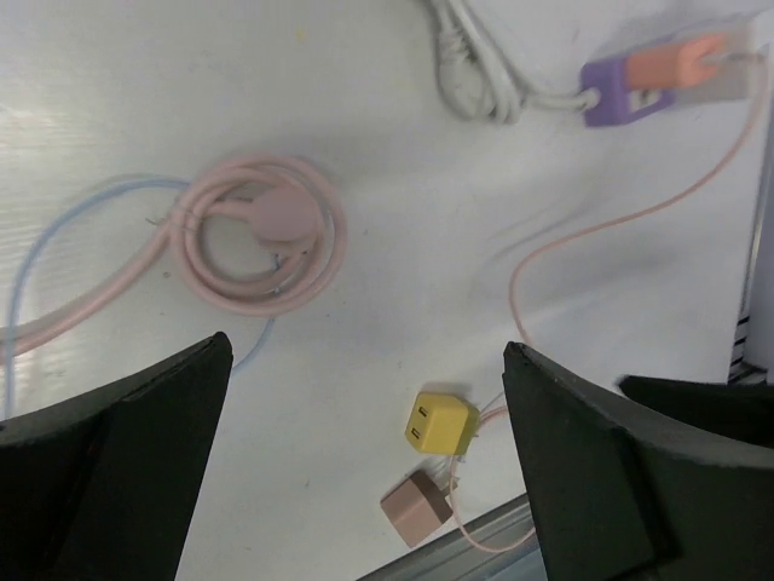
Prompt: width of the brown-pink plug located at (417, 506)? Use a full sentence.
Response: Measured across, the brown-pink plug located at (417, 506) comes to 4.5 cm.

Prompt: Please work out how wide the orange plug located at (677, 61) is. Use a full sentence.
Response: The orange plug located at (677, 61) measures 3.0 cm across.

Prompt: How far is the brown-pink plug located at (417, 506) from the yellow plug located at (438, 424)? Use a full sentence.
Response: The direct distance between the brown-pink plug located at (417, 506) and the yellow plug located at (438, 424) works out to 6.9 cm.

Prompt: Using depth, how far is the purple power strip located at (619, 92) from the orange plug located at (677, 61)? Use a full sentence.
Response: From the purple power strip located at (619, 92) to the orange plug located at (677, 61) it is 4.1 cm.

